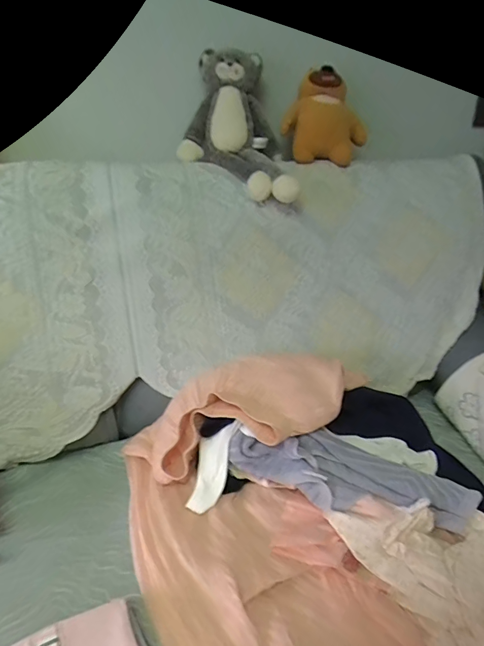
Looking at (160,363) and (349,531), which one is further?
(160,363)

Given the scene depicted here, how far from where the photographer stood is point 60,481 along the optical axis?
740mm

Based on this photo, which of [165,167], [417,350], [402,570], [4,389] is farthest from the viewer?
[417,350]

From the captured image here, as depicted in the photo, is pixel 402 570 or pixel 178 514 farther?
pixel 178 514

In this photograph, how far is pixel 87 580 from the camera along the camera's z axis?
577 millimetres

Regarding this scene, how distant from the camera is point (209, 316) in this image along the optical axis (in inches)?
31.89

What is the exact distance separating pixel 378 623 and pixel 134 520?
376 millimetres

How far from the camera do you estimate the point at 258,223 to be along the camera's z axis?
78.1 cm

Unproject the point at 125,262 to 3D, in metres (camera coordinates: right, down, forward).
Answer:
(-0.224, -0.117, 0.770)

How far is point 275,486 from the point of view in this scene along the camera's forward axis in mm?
706

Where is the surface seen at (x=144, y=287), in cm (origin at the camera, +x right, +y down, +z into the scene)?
(-18.9, -7.0, 77.7)

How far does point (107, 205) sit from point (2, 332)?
0.299 metres

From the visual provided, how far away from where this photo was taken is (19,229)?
0.724m

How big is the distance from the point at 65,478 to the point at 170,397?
0.240m

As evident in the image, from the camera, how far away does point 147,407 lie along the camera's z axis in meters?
0.820

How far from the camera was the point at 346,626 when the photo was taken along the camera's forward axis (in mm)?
504

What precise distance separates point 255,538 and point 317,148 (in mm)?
786

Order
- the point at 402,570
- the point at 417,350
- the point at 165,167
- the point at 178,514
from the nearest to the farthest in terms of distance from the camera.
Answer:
the point at 402,570 < the point at 178,514 < the point at 165,167 < the point at 417,350

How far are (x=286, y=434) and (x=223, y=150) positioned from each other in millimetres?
590

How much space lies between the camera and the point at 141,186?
770mm

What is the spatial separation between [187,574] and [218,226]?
0.582 meters

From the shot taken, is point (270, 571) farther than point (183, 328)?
No

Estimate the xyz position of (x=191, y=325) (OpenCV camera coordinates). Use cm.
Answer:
(-10.2, 0.6, 80.4)
